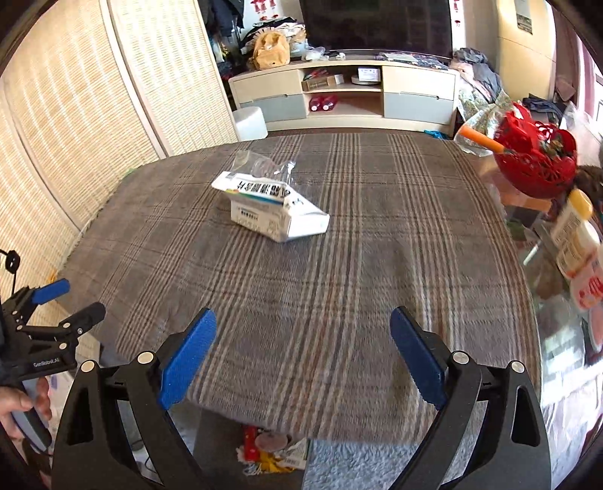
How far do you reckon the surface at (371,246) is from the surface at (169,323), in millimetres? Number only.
268
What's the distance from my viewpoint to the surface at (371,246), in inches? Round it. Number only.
11
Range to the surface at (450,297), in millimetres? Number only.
207
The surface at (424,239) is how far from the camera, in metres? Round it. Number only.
0.26
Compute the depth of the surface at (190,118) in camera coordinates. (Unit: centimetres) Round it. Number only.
81
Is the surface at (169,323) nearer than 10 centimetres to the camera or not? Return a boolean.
false
